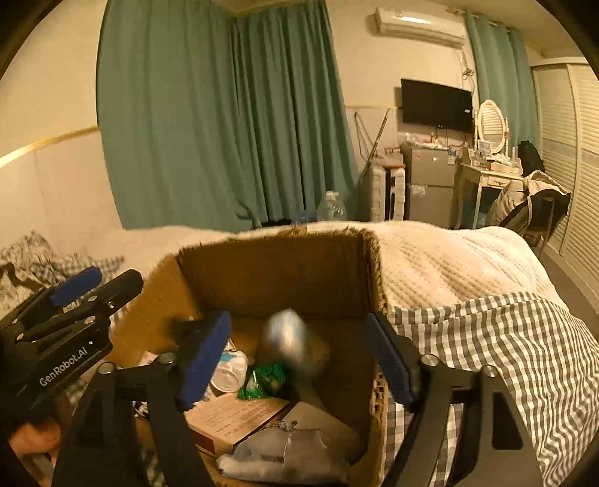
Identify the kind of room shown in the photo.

It looks like a bedroom, with a bed in the foreground.

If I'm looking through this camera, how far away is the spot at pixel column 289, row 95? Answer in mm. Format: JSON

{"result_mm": 1807}

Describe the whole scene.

An open cardboard box holding assorted small items sits on a bed with white and checkered bedding, with black gripper parts around it. Behind the bed are long green curtains, a suitcase, a small fridge and a dressing table with an oval mirror. An air conditioner and a dark screen are mounted on the wall.

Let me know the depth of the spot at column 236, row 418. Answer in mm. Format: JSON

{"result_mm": 167}

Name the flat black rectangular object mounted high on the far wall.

It is a television or monitor screen.

